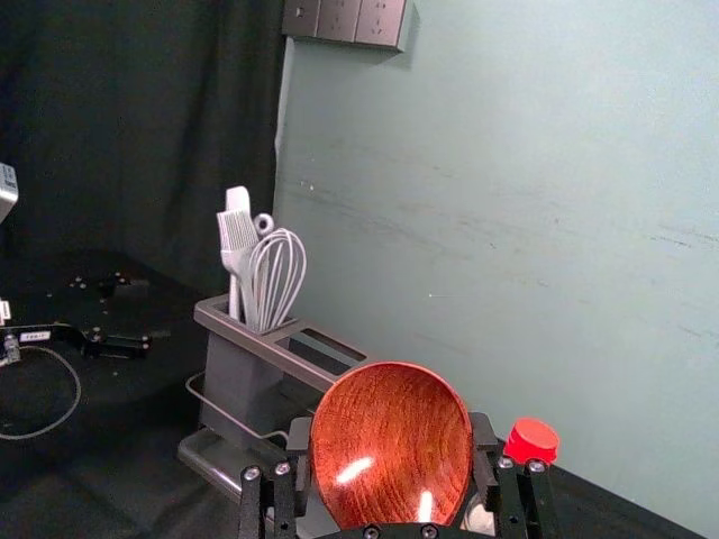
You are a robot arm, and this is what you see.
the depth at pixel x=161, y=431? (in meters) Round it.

0.45 m

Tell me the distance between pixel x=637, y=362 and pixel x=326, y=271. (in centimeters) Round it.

62 cm

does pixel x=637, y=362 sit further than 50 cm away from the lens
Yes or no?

yes

